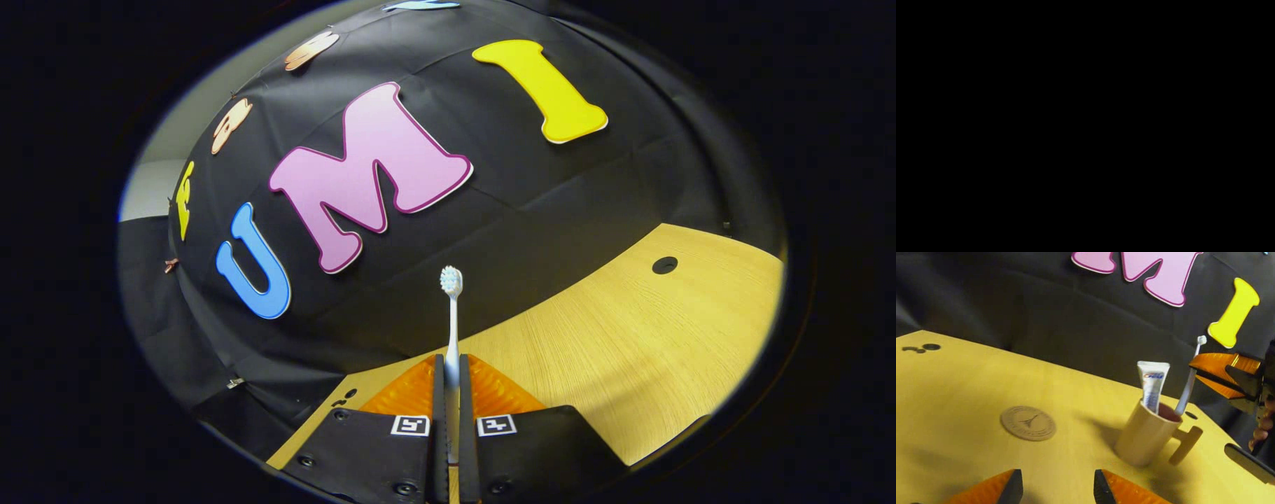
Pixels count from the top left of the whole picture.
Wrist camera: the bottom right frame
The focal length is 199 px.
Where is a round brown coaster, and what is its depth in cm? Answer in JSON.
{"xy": [1027, 423], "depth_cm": 30.9}
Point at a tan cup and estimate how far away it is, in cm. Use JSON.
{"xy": [1143, 441], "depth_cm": 25.9}
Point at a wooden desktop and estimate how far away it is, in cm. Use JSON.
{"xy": [901, 430], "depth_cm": 18.9}
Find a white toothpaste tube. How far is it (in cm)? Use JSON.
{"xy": [1152, 382], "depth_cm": 27.9}
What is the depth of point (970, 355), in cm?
47.7
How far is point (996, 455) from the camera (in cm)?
22.5
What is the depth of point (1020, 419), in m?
0.311
